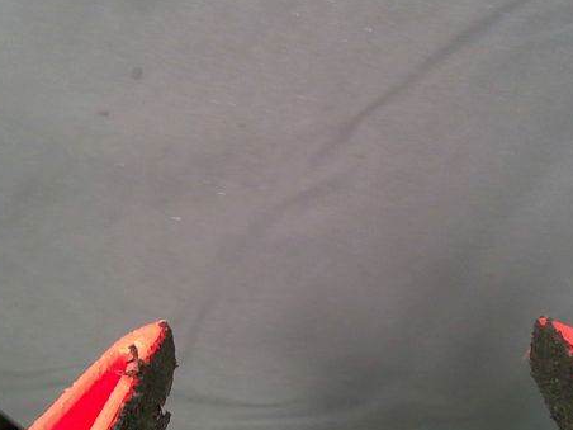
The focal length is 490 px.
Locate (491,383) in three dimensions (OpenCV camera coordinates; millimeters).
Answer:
(86, 71, 199)

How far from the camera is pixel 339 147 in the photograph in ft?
0.66

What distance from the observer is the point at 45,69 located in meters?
0.22

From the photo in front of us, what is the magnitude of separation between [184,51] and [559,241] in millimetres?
173

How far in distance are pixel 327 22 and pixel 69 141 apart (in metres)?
0.12

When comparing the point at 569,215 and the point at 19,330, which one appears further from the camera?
the point at 19,330

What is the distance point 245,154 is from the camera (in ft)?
0.68

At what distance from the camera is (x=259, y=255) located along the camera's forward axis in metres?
0.21

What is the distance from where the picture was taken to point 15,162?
0.744 ft

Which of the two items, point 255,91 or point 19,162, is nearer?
point 255,91

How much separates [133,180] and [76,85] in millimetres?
48

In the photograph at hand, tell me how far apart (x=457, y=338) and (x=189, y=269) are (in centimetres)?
11.8

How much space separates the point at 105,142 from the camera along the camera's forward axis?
0.22 metres

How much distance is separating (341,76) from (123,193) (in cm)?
10.7

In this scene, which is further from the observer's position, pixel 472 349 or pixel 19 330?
pixel 19 330

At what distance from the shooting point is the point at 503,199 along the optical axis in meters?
0.19

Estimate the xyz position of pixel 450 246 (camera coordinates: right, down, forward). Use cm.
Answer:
(6.7, 1.3, 19.7)

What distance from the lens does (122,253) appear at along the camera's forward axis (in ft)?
0.73

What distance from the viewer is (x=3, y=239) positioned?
232mm

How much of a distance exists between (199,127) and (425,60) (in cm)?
9.7

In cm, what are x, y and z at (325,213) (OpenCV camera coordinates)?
(1.6, 0.0, 20.5)
